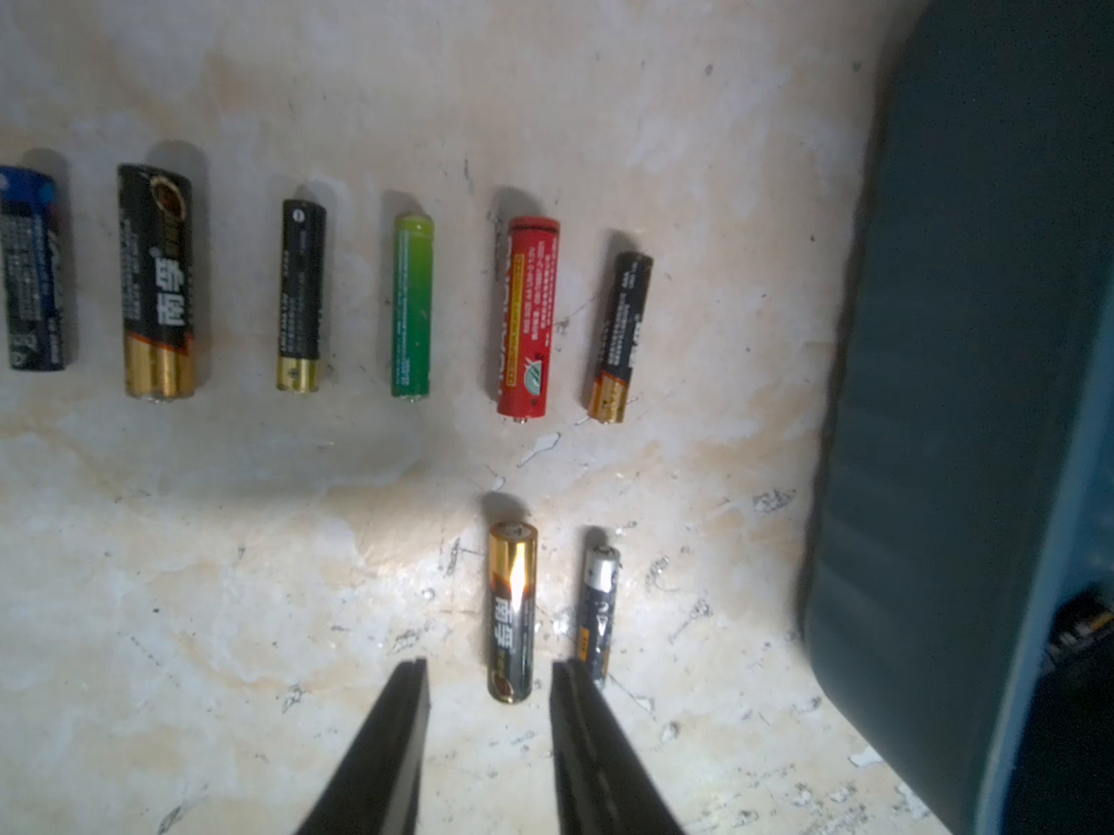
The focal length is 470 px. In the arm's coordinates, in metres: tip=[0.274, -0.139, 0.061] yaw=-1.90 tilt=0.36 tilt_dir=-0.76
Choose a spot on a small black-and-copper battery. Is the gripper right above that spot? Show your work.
Small black-and-copper battery: at (511, 535)
Spot straight below the gripper: (477, 570)
Offset right in the picture ≈ 0.009 m
Offset up in the picture ≈ 0.014 m
Picture right, in the arm's axes = (cos(yaw), sin(yaw)) = (cos(-1.90), sin(-1.90)) = (-0.323, -0.946)
Picture up, in the arm's axes = (-sin(yaw), cos(yaw)) = (0.946, -0.323)
Move = offset right × picture right + offset up × picture up = 0.009 × (-0.323, -0.946) + 0.014 × (0.946, -0.323) = (0.010, -0.013) m
New position = tip + move = (0.274, -0.139) + (0.010, -0.013) = (0.284, -0.152) m
Distance to move = √(0.010² + (-0.013)²) = 0.016 m
Lined up (within 0.02 m)? 0.016 < 0.02, so yes
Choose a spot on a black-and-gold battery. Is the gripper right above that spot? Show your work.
Black-and-gold battery: at (301, 214)
Spot straight below the gripper: (477, 570)
Offset right in the picture ≈ -0.042 m
Offset up in the picture ≈ 0.091 m
Picture right, in the arm's axes = (cos(yaw), sin(yaw)) = (cos(-1.90), sin(-1.90)) = (-0.323, -0.946)
Picture up, in the arm's axes = (-sin(yaw), cos(yaw)) = (0.946, -0.323)
Move = offset right × picture right + offset up × picture up = -0.042 × (-0.323, -0.946) + 0.091 × (0.946, -0.323) = (0.100, 0.010) m
New position = tip + move = (0.274, -0.139) + (0.100, 0.010) = (0.374, -0.129) m
Distance to move = √(0.100² + 0.010²) = 0.100 m
Lined up (within 0.02 m)? 0.100 ≥ 0.02, so no
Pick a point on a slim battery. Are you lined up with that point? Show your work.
Slim battery: at (25, 191)
Spot straight below the gripper: (477, 570)
Offset right in the picture ≈ -0.100 m
Offset up in the picture ≈ 0.095 m
Picture right, in the arm's axes = (cos(yaw), sin(yaw)) = (cos(-1.90), sin(-1.90)) = (-0.323, -0.946)
Picture up, in the arm's axes = (-sin(yaw), cos(yaw)) = (0.946, -0.323)
Move = offset right × picture right + offset up × picture up = -0.100 × (-0.323, -0.946) + 0.095 × (0.946, -0.323) = (0.122, 0.064) m
New position = tip + move = (0.274, -0.139) + (0.122, 0.064) = (0.396, -0.075) m
Distance to move = √(0.122² + 0.064²) = 0.138 m
Lined up (within 0.02 m)? 0.138 ≥ 0.02, so no
